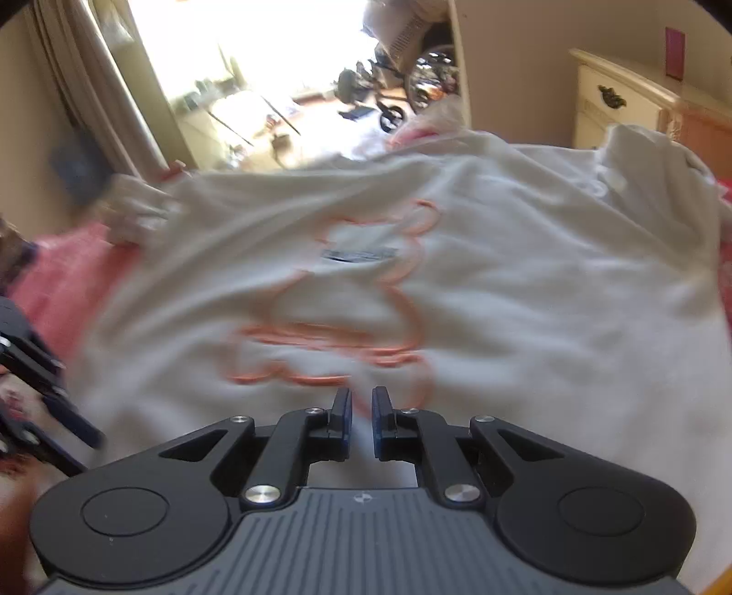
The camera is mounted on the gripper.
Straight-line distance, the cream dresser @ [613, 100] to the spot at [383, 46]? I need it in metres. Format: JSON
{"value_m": 1.023}
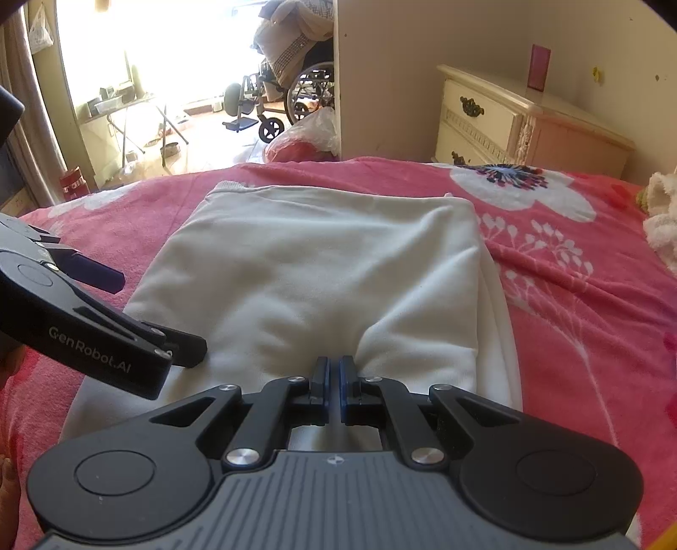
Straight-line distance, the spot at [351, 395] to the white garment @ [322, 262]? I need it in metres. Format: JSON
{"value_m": 0.117}
